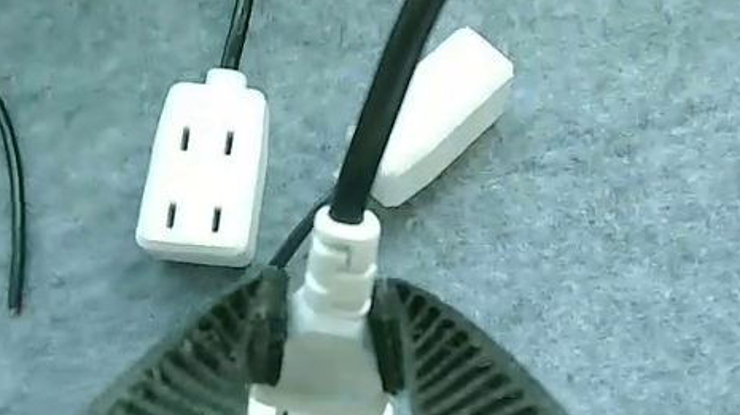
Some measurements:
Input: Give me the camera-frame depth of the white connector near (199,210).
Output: The camera is 193 mm from the white connector near (199,210).
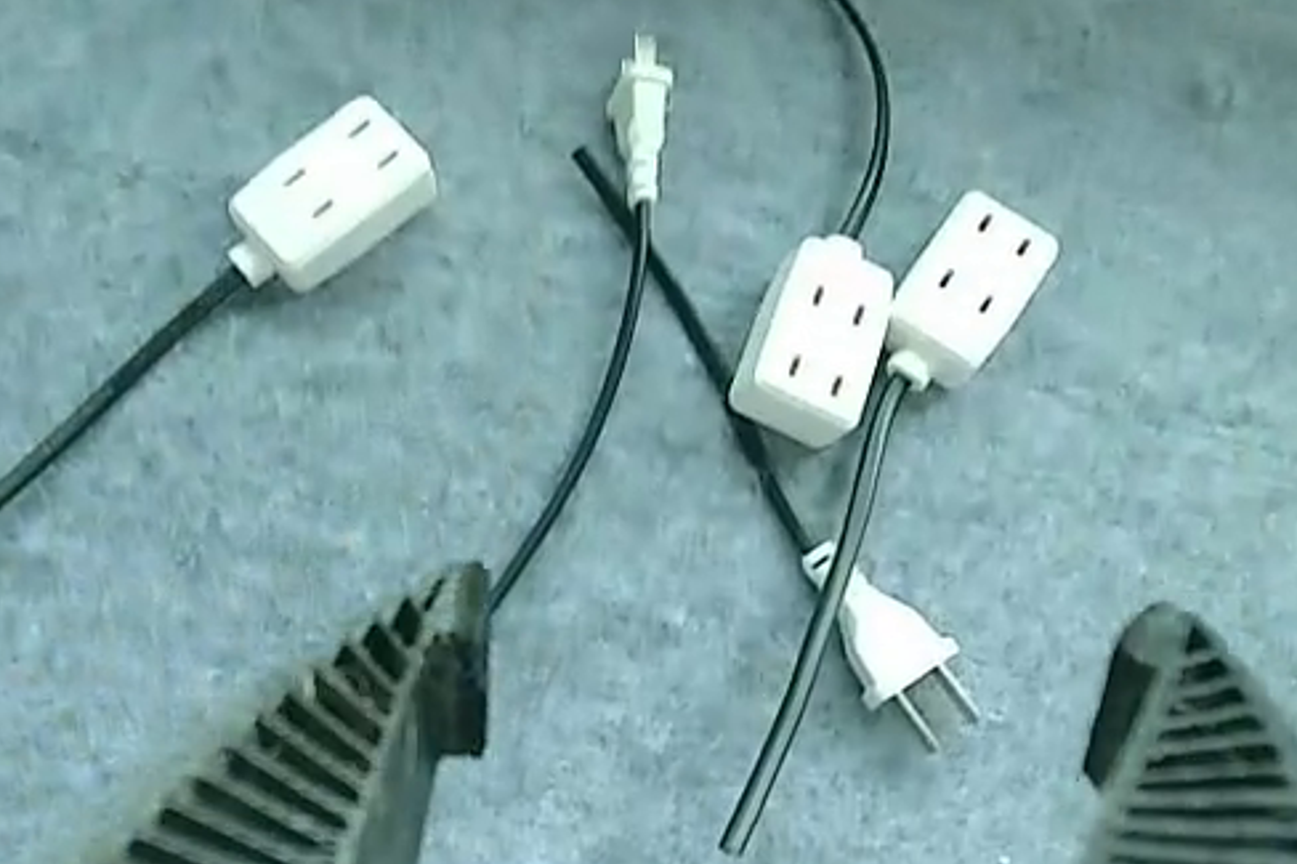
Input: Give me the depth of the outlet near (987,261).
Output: The camera is 312 mm from the outlet near (987,261).
